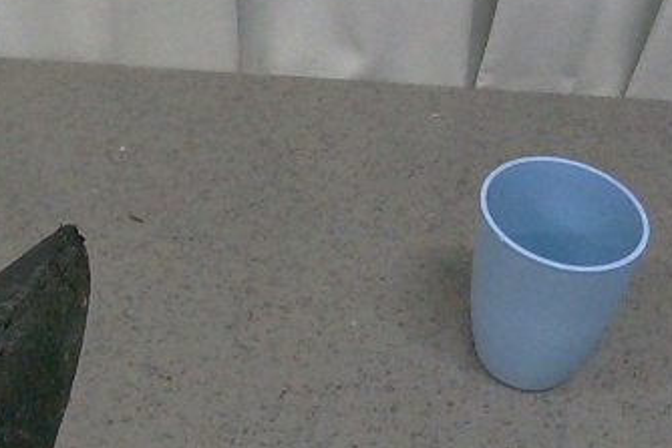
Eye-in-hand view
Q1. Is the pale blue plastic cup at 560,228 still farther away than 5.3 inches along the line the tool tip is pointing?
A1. Yes

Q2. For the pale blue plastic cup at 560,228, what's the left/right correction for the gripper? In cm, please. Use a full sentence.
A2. Lining my fingers up with the pale blue plastic cup at 560,228 takes a sideways move of 10.8 centimeters to the right.

